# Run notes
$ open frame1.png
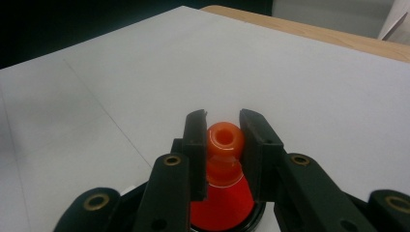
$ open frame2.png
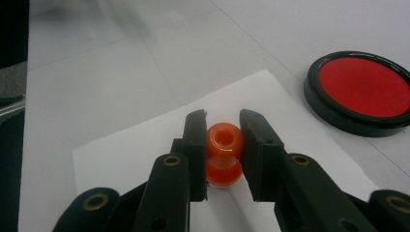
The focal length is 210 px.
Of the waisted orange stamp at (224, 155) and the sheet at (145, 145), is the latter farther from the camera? Yes.
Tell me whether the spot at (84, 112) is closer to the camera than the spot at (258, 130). No.
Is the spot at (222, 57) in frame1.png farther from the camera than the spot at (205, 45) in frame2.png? Yes.
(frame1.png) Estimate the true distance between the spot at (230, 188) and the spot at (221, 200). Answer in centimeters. 1.0 cm.
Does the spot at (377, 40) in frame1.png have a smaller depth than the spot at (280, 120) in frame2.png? No.
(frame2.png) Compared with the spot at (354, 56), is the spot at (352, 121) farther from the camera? No.
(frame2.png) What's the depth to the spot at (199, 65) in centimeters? 18.0 cm.
